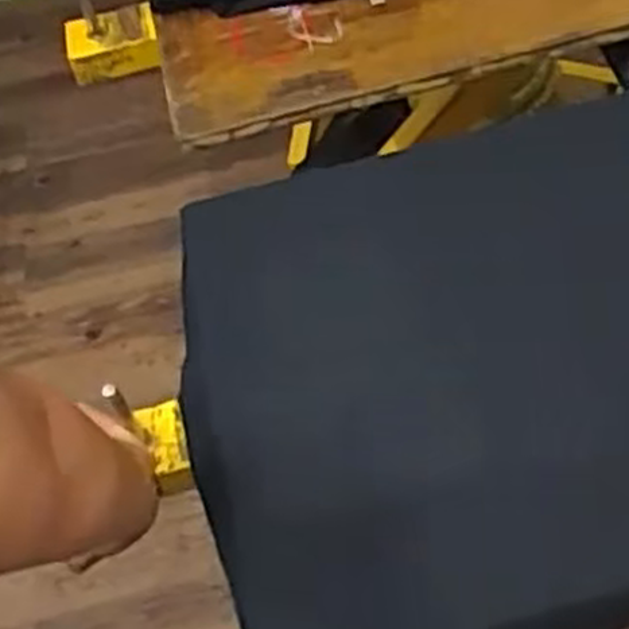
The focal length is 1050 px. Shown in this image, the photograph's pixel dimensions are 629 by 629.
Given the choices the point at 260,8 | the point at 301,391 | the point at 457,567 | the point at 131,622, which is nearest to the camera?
the point at 457,567

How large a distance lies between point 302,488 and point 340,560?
6.7 centimetres

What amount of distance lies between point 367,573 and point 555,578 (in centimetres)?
12.6

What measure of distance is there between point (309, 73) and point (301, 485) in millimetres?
392

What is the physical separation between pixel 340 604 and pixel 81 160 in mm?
1620

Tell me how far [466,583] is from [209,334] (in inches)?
11.15

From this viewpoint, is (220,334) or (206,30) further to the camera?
(206,30)

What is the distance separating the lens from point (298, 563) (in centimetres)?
73.4

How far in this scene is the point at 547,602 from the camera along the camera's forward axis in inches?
26.29

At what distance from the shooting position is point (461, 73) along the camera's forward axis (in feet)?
3.126

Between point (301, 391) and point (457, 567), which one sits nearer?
point (457, 567)

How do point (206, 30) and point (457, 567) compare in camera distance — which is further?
point (206, 30)

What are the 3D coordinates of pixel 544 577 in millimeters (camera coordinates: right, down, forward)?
(150, 170, 687)

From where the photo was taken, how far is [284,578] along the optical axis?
0.724m

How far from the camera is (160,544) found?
1.623 m

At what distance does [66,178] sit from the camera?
2161 millimetres

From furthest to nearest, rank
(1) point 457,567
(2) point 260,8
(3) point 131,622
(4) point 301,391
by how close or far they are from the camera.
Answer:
(3) point 131,622
(2) point 260,8
(4) point 301,391
(1) point 457,567

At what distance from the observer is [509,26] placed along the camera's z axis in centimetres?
100.5

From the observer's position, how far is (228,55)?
99.6cm

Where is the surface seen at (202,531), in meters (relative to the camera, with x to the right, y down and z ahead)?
(-0.168, 0.328, 1.629)

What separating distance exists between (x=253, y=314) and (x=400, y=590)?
0.256 metres

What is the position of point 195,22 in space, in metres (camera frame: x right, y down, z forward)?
(-0.115, -0.285, 1.016)

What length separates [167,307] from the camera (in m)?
1.880
